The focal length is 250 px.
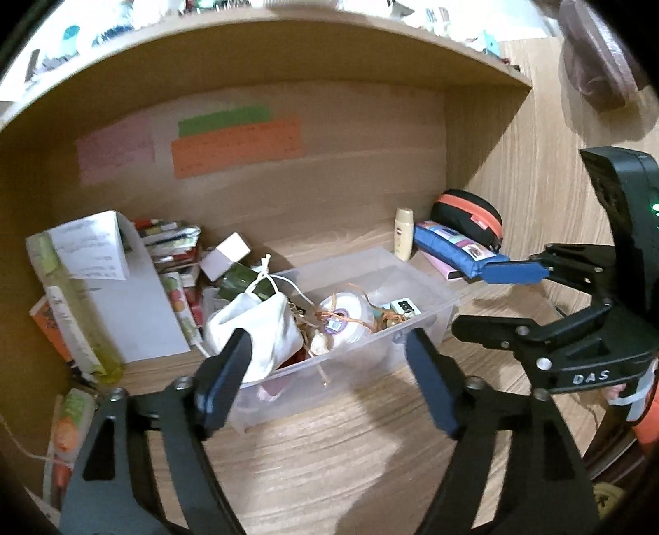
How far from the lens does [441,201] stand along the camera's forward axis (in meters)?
0.447

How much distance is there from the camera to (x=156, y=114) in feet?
0.850

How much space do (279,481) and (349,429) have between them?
83 mm

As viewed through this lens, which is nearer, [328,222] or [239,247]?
[239,247]

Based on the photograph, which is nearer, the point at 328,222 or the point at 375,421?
the point at 375,421

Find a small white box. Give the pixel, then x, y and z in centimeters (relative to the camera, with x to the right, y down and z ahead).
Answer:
[226,254], at (-14.1, -1.7, 32.6)

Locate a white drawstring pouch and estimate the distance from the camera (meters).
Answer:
(263, 329), 0.176 meters

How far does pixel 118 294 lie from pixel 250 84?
34.6 centimetres

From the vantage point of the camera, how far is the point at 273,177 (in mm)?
376

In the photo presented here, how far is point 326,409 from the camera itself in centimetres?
22.3

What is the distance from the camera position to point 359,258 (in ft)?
1.190

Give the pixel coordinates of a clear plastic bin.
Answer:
(428, 329)

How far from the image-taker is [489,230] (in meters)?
0.368

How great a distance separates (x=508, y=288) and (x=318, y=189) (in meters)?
0.377

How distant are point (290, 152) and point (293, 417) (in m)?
0.365

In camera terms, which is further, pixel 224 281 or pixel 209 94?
pixel 209 94

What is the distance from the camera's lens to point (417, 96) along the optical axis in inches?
15.49

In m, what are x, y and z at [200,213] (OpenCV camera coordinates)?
(-0.201, -0.084, 0.354)

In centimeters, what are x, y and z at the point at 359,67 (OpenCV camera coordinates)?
(4.2, -28.7, 27.9)

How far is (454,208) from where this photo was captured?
16.33 inches
